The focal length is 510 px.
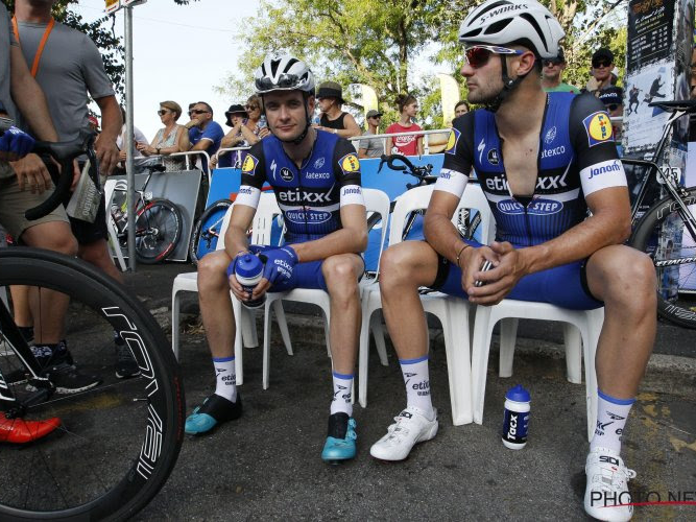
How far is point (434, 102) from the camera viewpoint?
1910 cm

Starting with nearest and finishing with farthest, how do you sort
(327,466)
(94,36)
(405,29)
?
(327,466), (94,36), (405,29)

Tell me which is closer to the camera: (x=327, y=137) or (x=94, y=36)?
(x=327, y=137)

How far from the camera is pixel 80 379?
2227mm

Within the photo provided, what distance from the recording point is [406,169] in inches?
192

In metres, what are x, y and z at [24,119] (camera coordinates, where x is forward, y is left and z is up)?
(2.67, 1.66, 0.72)

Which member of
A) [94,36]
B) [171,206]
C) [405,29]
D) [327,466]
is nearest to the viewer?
[327,466]

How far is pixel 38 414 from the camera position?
190 centimetres

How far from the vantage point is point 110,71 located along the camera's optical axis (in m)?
11.5

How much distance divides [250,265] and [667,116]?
3.22 metres

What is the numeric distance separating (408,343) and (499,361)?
3.19 ft

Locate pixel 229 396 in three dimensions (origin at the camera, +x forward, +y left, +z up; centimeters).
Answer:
(249, 57, -65)

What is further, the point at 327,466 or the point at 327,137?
the point at 327,137

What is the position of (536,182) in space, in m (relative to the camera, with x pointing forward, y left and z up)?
(2.24, -0.83, 0.35)

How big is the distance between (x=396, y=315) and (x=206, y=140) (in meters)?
6.11

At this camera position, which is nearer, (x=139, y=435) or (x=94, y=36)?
(x=139, y=435)

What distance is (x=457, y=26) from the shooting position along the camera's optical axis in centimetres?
1532

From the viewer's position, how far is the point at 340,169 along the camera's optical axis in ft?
9.22

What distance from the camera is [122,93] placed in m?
12.6

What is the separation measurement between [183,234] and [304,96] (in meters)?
4.52

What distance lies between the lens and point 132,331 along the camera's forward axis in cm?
158

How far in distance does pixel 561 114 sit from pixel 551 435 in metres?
1.40

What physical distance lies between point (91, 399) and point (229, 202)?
4067 mm
